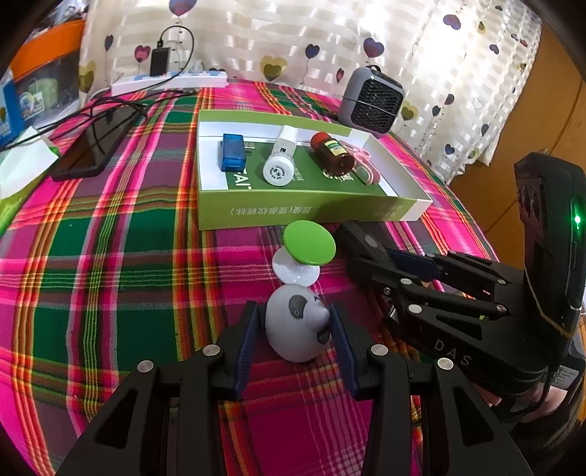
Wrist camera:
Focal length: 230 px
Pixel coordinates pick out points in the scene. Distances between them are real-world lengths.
What's the distance between the spot at [378, 258] and the spot at [240, 370]? No need to be exact.
Answer: The distance separating the spot at [378, 258] and the spot at [240, 370] is roughly 118 millimeters.
What's the distance between the spot at [312, 114] and the spot at [292, 323]? No need to be exact.
Answer: The distance separating the spot at [312, 114] and the spot at [292, 323] is roughly 383 millimeters.
What's the distance between the spot at [290, 95] and the spot at [185, 110]? No need to be exact.
Answer: The distance separating the spot at [290, 95] and the spot at [185, 110] is roughly 284 millimeters.
What's the difference between how far the spot at [290, 95] is and how far the spot at [240, 370] is from the camera? No need to be exact.
Answer: The depth gap between the spot at [240, 370] and the farther spot at [290, 95] is 369 millimeters.
Which is farther away in this picture, the spot at [312, 114] or the spot at [292, 323]?
Answer: Between the spot at [312, 114] and the spot at [292, 323], the greater distance from the camera belongs to the spot at [312, 114].
Give the depth of the spot at [480, 281] relative to the camera. No need to be exact.
Answer: The spot at [480, 281] lies at roughly 114 millimeters from the camera.
Give me the depth of the spot at [185, 110]. No need to be exact.
Answer: Seen from the camera, the spot at [185, 110] lies at a depth of 254 millimeters.
Compute the depth of the spot at [378, 258] in camera coordinates. No need to be exact.
Answer: From the lens, the spot at [378, 258] is about 150 millimeters away.
